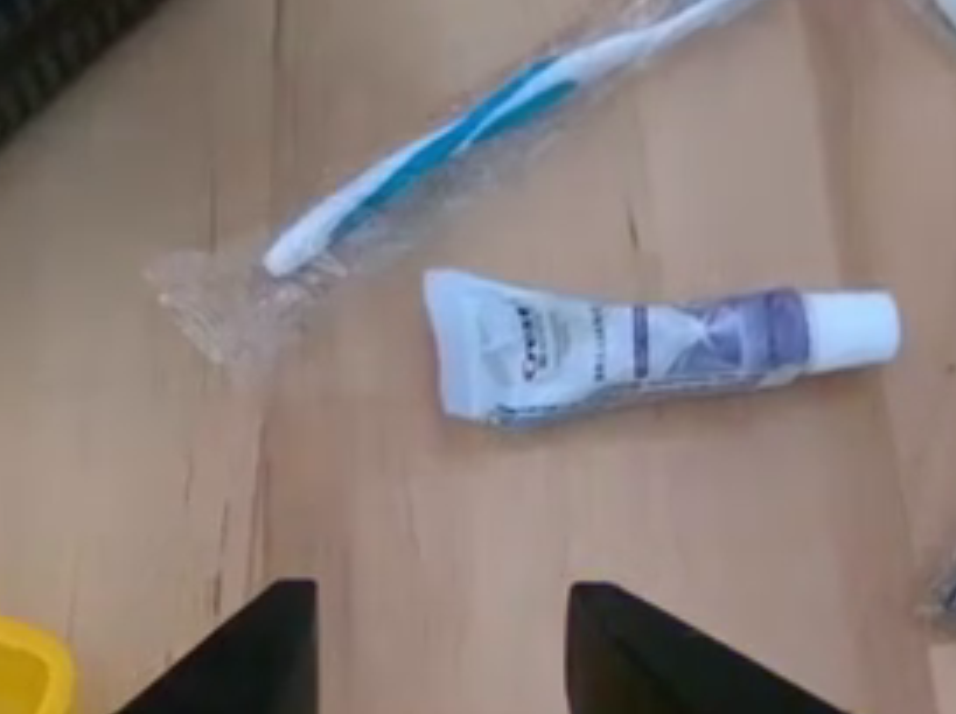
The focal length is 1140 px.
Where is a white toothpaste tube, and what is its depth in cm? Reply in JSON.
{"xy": [551, 358], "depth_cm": 24.4}
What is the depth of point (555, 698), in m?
0.235
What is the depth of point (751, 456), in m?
0.248
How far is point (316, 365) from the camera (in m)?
0.263
